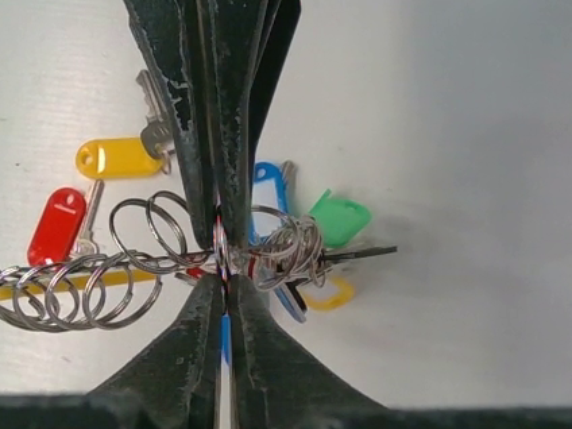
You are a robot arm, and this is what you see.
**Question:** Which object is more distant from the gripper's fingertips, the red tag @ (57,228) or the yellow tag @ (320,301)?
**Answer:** The red tag

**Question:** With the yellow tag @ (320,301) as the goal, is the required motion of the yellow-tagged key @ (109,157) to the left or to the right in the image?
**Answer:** Right

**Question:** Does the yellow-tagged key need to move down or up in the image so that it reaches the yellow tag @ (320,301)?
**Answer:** Down

